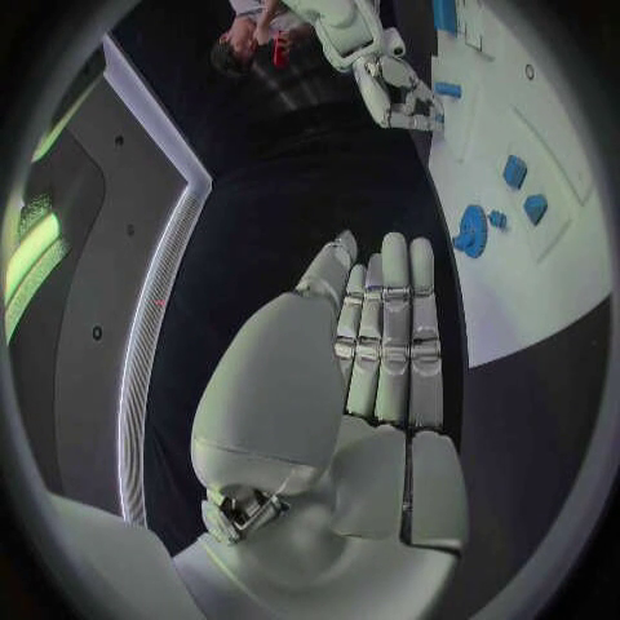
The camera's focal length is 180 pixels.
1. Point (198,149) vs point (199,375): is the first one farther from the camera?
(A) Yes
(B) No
A
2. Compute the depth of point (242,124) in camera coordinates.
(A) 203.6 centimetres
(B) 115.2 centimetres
B
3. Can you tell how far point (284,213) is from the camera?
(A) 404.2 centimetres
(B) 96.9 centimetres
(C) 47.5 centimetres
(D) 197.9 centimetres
B
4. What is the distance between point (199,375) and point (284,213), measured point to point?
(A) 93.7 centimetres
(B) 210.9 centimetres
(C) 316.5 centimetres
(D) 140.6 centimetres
A
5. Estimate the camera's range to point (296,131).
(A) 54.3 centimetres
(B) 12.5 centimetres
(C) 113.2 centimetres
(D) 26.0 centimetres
C
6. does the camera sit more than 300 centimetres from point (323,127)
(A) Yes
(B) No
B
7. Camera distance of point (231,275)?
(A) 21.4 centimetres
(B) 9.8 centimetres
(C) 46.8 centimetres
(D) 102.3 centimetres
D
